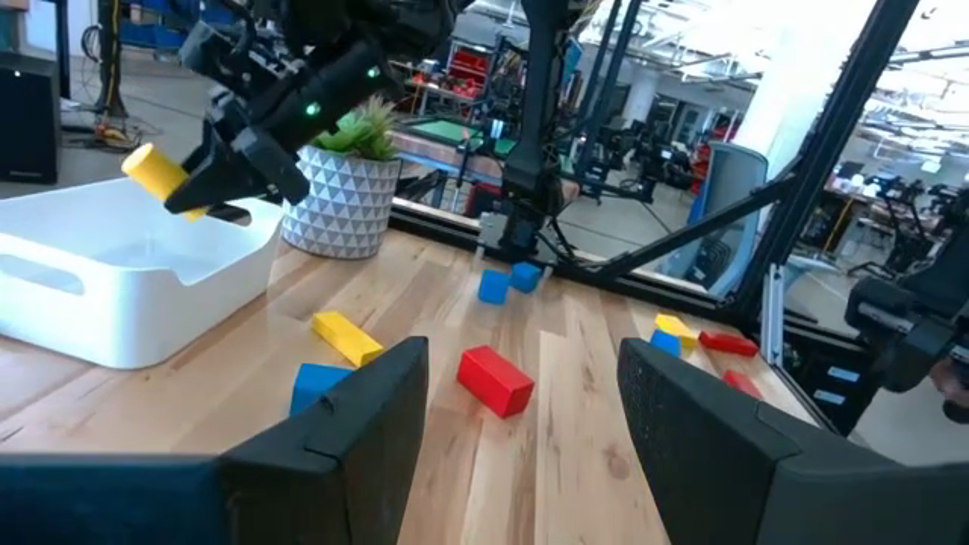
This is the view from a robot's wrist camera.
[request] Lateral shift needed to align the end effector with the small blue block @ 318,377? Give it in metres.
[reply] About 0.128 m left, I think.
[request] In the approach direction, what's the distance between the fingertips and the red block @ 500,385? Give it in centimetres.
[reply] Roughly 24.9 cm ahead of the tips.
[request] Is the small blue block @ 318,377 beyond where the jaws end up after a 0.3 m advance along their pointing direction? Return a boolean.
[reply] false
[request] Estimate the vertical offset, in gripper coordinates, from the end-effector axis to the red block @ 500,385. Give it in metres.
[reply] It's 0.164 m down.
